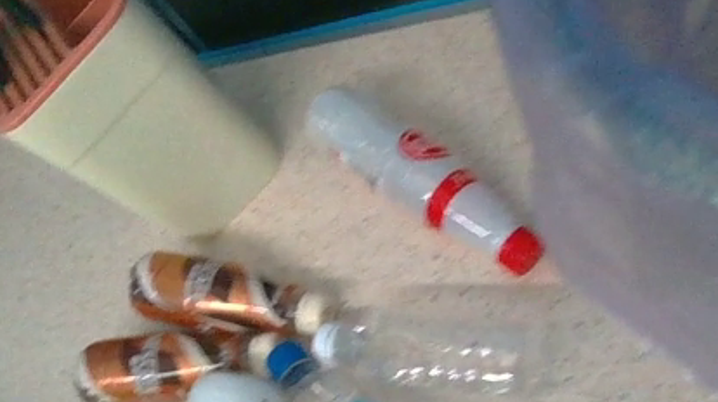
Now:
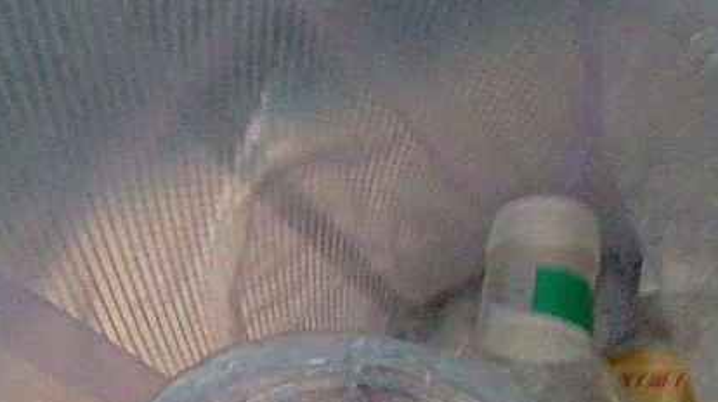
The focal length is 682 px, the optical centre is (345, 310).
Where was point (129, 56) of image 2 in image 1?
out of view
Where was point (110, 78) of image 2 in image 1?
out of view
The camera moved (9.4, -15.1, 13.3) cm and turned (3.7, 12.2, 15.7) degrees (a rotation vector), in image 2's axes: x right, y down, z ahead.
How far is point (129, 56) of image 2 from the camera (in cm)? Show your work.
Match in image 1: out of view, so can't triangulate
Estimated depth ≈ 13.8 cm
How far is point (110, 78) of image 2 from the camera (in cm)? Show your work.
Match in image 1: out of view, so can't triangulate
Estimated depth ≈ 14.0 cm
